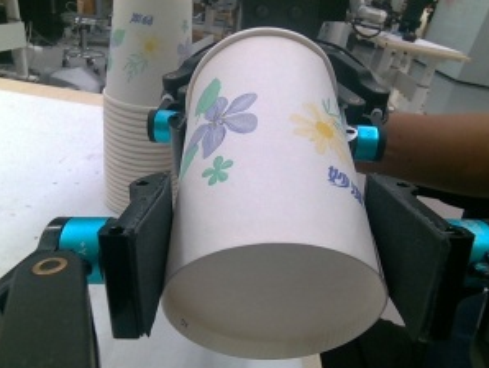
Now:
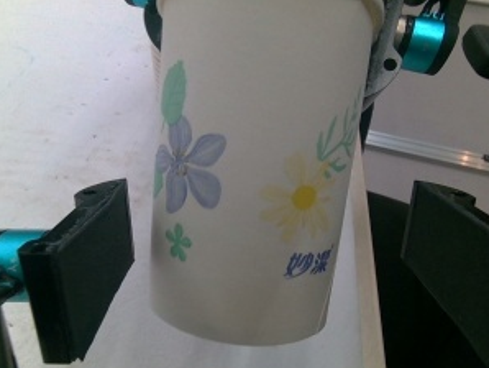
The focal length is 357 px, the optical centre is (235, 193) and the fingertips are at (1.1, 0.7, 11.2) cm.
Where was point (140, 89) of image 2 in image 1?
[89, 194]
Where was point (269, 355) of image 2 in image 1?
out of view
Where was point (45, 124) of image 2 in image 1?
out of view
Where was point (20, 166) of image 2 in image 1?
out of view
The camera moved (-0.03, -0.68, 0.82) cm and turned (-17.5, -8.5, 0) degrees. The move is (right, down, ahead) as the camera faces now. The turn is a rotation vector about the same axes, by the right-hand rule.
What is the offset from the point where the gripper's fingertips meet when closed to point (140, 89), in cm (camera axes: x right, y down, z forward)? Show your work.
Match in image 1: (89, 194)
Lens distortion: small
Corrected for the turn = (89, 194) rotated by (17.5, 8.5, 0) degrees = (143, 84)
Disparity in y = 84 − 89 = -5 px, too small to triangulate
Depth by eye ≈ 32.4 cm
Right of the camera = (x − centre x) × depth / focal length = (140 − 235) × 32.4 / 357 = -8.6 cm
Down from the camera = (y − centre y) × depth / focal length = (89 − 193) × 32.4 / 357 = -9.4 cm
Offset = (right, down, depth) − fingertips = (-8.6, -9.4, 32.4) − (1.1, 0.7, 11.2) = (-9.7, -10.1, 21.2) cm
Between the fingers? no
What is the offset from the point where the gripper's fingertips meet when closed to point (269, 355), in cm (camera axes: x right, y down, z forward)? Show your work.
Match in image 1: out of view, so can't triangulate
Depth by eye ≈ 17.6 cm
Right of the camera = (x − centre x) × depth / focal length = (269 − 235) × 17.6 / 357 = 1.7 cm
Down from the camera = (y − centre y) × depth / focal length = (355 − 193) × 17.6 / 357 = 8.0 cm
Offset = (right, down, depth) − fingertips = (1.7, 8.0, 17.6) − (1.1, 0.7, 11.2) = (0.6, 7.3, 6.4) cm
Between the fingers? no
